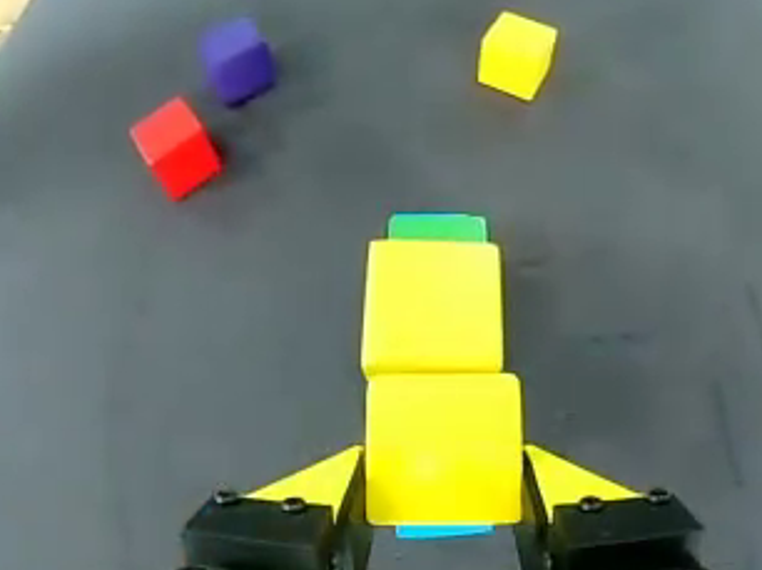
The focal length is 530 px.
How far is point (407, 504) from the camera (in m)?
0.09
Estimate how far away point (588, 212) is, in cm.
23.5
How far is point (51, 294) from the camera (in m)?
0.20
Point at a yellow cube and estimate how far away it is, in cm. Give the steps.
Location: (442, 441)
Edges: (364, 449), (521, 449)
Apparent size = 521 - 364 = 157 px
Physical size ~ 3.0 cm
Distance from the camera = focal length * physical size / apparent size = 530 * 3.0 / 157 = 10.1 cm
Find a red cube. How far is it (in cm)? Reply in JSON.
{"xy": [178, 150], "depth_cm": 20.4}
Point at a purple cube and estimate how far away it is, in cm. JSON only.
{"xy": [237, 58], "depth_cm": 23.1}
